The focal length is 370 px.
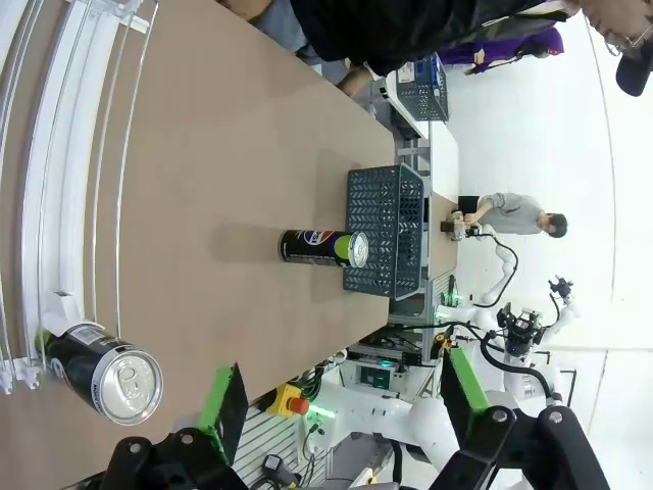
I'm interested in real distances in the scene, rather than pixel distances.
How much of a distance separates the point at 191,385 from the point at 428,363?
2.63 meters

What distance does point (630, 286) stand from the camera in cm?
355.6

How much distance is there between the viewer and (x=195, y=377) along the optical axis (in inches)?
17.73

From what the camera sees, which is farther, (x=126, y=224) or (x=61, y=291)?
(x=126, y=224)

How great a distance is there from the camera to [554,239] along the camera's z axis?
13.271 feet

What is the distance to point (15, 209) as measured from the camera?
234 millimetres

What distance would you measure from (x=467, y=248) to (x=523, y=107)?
2.05 metres

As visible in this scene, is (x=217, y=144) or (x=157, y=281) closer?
(x=157, y=281)

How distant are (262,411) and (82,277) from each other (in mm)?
612

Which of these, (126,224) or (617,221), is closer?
(126,224)

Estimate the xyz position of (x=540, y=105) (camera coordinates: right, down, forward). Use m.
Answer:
(2.696, -2.068, 4.005)

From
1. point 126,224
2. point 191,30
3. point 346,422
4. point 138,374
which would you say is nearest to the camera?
point 138,374

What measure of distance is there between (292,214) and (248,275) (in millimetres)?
150

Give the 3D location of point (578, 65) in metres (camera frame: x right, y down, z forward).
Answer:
(3.286, -2.666, 3.692)

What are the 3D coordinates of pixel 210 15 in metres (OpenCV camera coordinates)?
(-0.170, -0.342, 0.409)

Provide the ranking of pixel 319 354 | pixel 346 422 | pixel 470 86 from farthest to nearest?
pixel 470 86 → pixel 346 422 → pixel 319 354

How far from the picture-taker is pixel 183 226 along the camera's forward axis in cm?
42.2

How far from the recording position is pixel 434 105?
1237mm

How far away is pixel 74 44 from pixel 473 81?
5213 millimetres

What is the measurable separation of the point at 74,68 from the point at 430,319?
8.058 ft

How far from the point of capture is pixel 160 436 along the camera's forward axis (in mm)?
392

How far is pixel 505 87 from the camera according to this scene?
4203mm

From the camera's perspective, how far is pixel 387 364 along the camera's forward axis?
9.564 feet
